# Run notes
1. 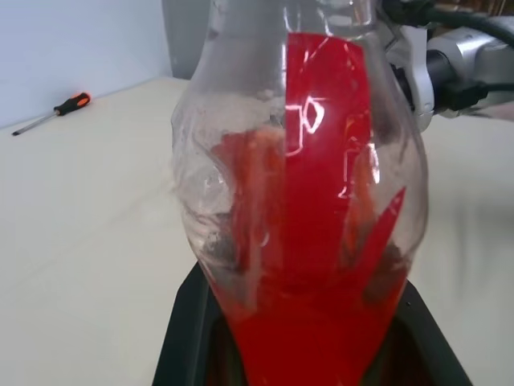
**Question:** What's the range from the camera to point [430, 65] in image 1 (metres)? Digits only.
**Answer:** 0.236

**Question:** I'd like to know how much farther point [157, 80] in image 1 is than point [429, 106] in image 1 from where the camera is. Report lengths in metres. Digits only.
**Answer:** 0.583

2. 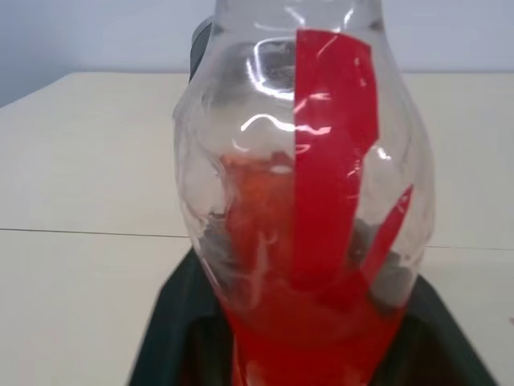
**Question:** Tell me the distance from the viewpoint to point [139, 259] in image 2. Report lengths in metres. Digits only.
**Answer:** 0.196

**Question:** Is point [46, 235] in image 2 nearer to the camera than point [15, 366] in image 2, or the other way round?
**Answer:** point [15, 366] in image 2

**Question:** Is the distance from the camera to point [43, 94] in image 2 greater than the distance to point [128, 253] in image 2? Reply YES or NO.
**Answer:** YES

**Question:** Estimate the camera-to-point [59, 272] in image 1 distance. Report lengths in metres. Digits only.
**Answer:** 0.277

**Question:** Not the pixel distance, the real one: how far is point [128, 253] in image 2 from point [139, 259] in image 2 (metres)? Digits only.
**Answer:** 0.010

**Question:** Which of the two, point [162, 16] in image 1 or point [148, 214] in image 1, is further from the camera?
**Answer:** point [162, 16] in image 1

